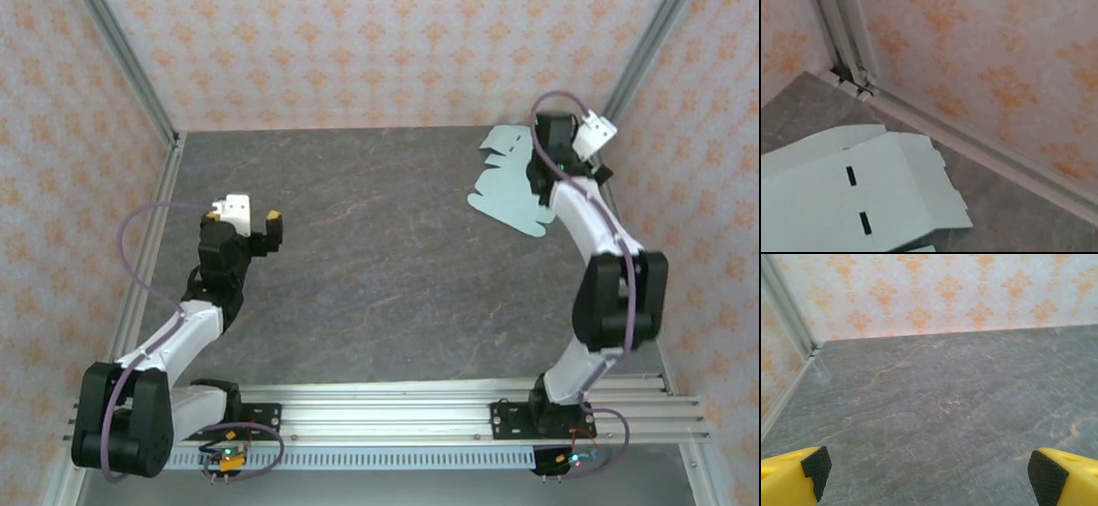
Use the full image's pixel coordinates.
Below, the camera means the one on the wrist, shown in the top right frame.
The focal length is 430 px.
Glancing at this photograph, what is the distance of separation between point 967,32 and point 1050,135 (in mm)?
118

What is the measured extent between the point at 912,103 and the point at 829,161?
126mm

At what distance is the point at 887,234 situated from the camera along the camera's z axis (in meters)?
0.32

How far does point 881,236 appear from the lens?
319 mm

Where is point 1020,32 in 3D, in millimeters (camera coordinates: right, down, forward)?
(68, -70, 318)

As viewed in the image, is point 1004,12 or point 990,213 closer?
point 1004,12

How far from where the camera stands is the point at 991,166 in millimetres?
397

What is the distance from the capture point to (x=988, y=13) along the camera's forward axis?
0.33 metres

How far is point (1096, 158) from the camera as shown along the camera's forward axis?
365mm

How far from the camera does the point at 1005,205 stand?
1.153ft

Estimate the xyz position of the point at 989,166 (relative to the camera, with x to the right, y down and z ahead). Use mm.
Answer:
(53, 36, 382)

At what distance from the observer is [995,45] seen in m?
0.35

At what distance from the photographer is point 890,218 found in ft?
1.07

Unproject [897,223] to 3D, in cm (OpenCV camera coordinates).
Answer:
(-2.4, 7.3, 32.2)

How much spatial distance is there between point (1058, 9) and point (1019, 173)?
6.68 inches

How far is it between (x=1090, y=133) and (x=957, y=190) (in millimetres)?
117

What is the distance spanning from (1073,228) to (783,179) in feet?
0.78

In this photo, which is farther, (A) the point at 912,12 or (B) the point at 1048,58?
(A) the point at 912,12

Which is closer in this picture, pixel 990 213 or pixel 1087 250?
pixel 1087 250

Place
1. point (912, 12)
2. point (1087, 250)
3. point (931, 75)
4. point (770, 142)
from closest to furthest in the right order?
point (1087, 250), point (912, 12), point (770, 142), point (931, 75)

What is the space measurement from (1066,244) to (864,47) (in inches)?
11.44

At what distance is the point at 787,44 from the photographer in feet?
1.43

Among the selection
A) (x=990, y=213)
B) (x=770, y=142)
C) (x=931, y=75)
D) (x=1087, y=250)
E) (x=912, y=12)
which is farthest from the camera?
(x=931, y=75)
